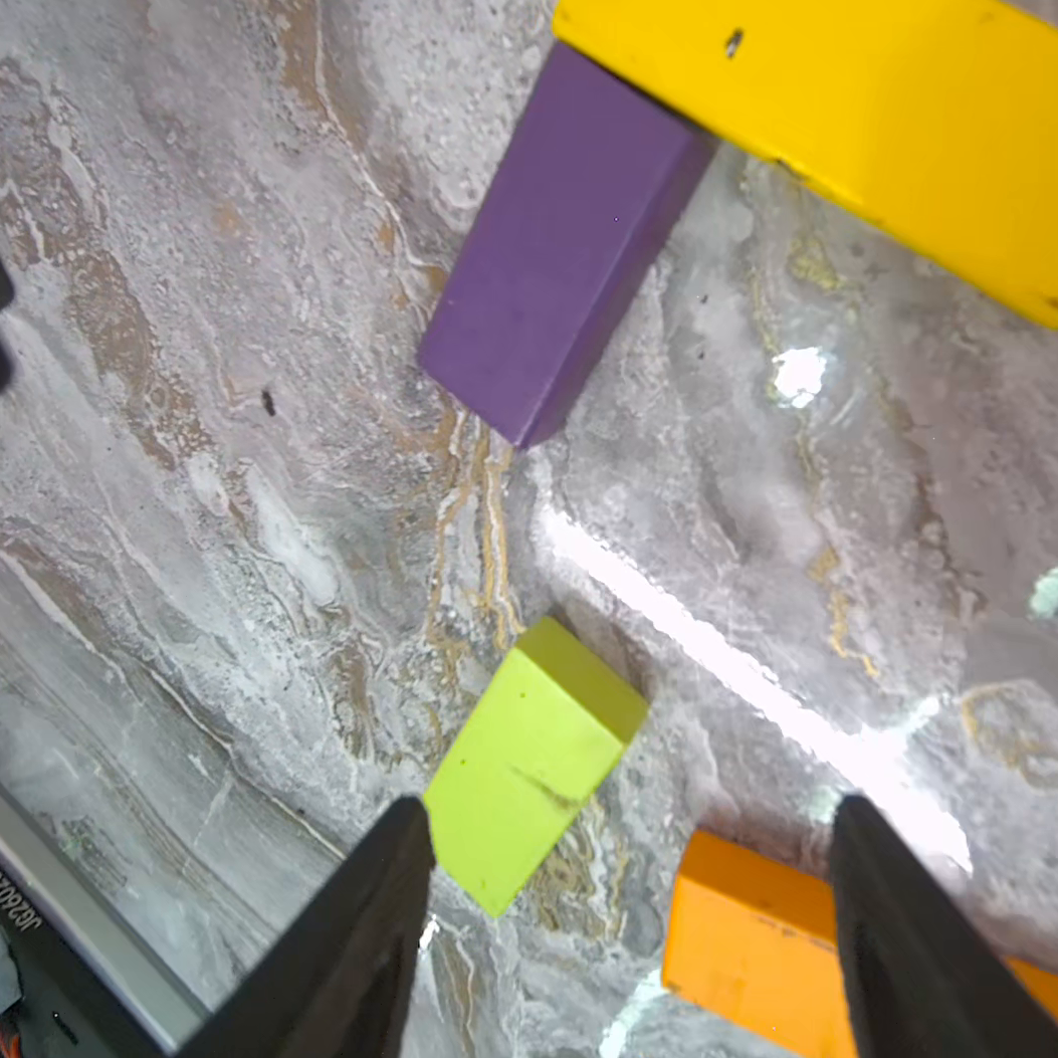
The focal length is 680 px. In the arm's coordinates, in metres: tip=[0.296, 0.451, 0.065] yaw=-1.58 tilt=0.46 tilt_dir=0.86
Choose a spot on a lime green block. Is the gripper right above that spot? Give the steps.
Lime green block: pixel (533, 772)
Going straight down, the gripper lands at: (710, 675)
Error right in the picture ~ -0.034 m
Error up in the picture ~ -0.020 m
Picture right, in the arm's axes = (cos(yaw), sin(yaw)) = (cos(-1.58), sin(-1.58)) = (-0.009, -1.000)
Picture up, in the arm's axes = (-sin(yaw), cos(yaw)) = (1.000, -0.009)
Move = error right * picture right + error up * picture up = -0.034 * (-0.009, -1.000) + (-0.020) * (1.000, -0.009) = (-0.020, 0.034) m
Target = tip + move = (0.296, 0.451) + (-0.020, 0.034) = (0.276, 0.485) m
Length of the move = sqrt((-0.020)**2 + 0.034**2) = 0.039 m
Lined up (within 0.02 m)? 0.039 >= 0.02, so no
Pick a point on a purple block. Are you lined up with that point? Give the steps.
Purple block: pixel (566, 235)
Going straight down, the gripper lands at: (710, 675)
Error right in the picture ~ -0.023 m
Error up in the picture ~ 0.081 m
Picture right, in the arm's axes = (cos(yaw), sin(yaw)) = (cos(-1.58), sin(-1.58)) = (-0.009, -1.000)
Picture up, in the arm's axes = (-sin(yaw), cos(yaw)) = (1.000, -0.009)
Move = error right * picture right + error up * picture up = -0.023 * (-0.009, -1.000) + 0.081 * (1.000, -0.009) = (0.081, 0.022) m
Target = tip + move = (0.296, 0.451) + (0.081, 0.022) = (0.377, 0.473) m
Length of the move = sqrt(0.081**2 + 0.022**2) = 0.084 m
Lined up (within 0.02 m)? 0.084 >= 0.02, so no
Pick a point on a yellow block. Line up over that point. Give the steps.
Yellow block: pixel (876, 89)
Going straight down, the gripper lands at: (710, 675)
Error right in the picture ~ 0.026 m
Error up in the picture ~ 0.097 m
Picture right, in the arm's axes = (cos(yaw), sin(yaw)) = (cos(-1.58), sin(-1.58)) = (-0.009, -1.000)
Picture up, in the arm's axes = (-sin(yaw), cos(yaw)) = (1.000, -0.009)
Move = error right * picture right + error up * picture up = 0.026 * (-0.009, -1.000) + 0.097 * (1.000, -0.009) = (0.097, -0.027) m
Target = tip + move = (0.296, 0.451) + (0.097, -0.027) = (0.393, 0.424) m
Length of the move = sqrt(0.097**2 + (-0.027)**2) = 0.101 m
Already lined up (within 0.02 m)? 0.101 >= 0.02, so no
